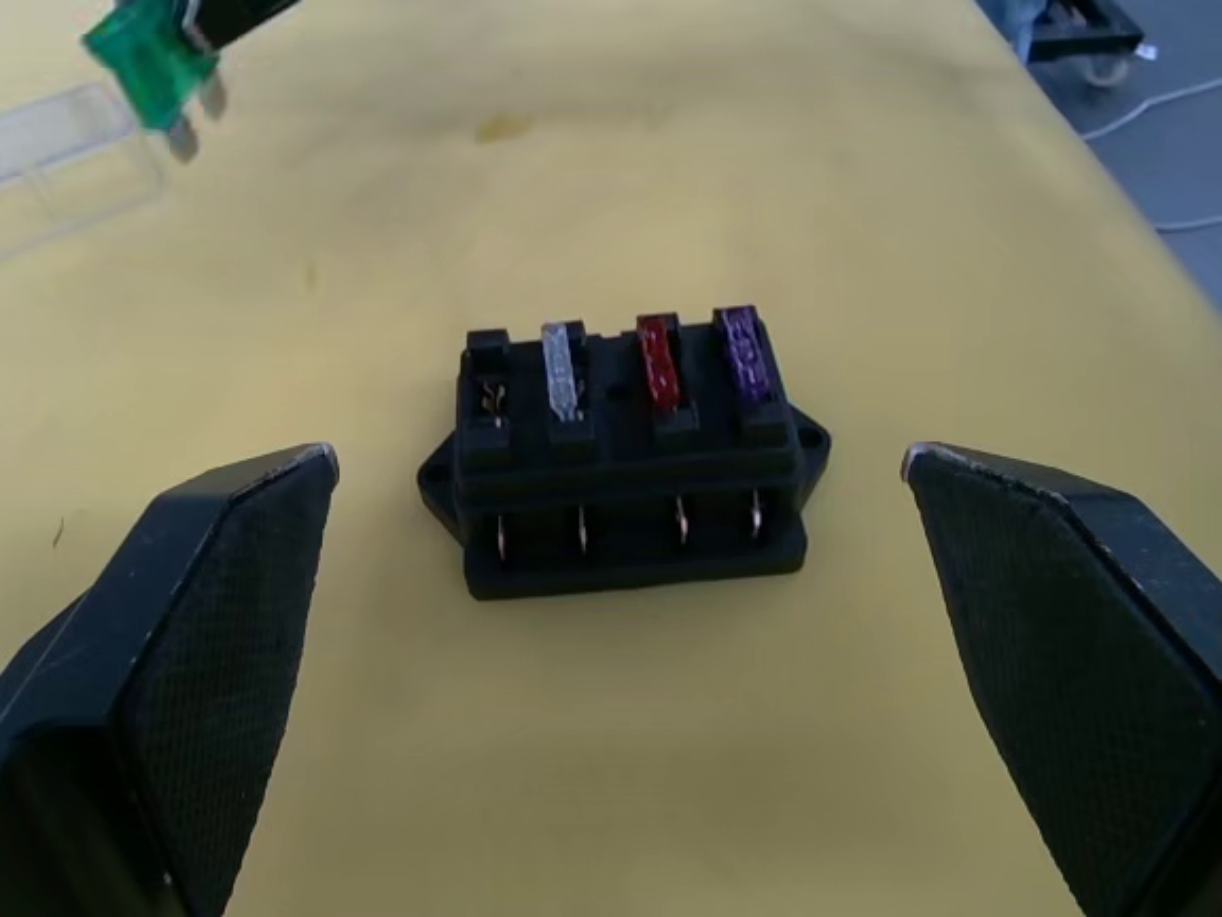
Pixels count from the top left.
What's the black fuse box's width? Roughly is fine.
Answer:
46 mm.
